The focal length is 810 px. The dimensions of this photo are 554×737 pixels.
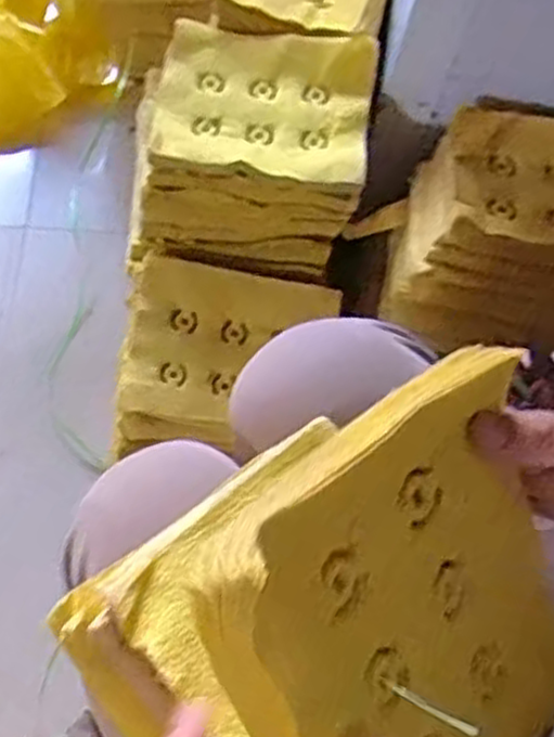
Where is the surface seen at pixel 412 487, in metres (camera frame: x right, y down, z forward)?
(0.052, 0.049, 0.339)

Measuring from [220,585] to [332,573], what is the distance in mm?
66

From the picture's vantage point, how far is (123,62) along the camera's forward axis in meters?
1.11

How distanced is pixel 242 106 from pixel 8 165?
0.44 m

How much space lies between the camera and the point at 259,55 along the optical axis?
33.08 inches

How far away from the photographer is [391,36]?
85.3 cm

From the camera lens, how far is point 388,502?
329 mm

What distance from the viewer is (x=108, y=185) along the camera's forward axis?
3.562ft

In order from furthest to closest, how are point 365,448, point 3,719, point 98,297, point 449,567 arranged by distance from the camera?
point 98,297
point 3,719
point 449,567
point 365,448

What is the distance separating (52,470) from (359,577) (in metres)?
0.62

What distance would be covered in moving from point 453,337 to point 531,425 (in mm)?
497

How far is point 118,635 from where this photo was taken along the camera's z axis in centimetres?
34.9

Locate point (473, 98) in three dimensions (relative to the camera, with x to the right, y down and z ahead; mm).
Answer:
(178, -254, 847)

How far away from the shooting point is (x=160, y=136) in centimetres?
75.4

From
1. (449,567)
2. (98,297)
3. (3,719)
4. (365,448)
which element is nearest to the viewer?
(365,448)

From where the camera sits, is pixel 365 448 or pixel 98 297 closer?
pixel 365 448

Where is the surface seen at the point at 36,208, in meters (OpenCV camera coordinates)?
(-0.322, -0.209, 1.058)

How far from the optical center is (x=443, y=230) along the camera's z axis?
2.380ft

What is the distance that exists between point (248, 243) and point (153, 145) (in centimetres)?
13.3

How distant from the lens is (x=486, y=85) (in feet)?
2.77

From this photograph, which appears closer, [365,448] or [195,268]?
[365,448]

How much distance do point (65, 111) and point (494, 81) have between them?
0.56 meters

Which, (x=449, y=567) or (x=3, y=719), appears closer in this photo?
(x=449, y=567)
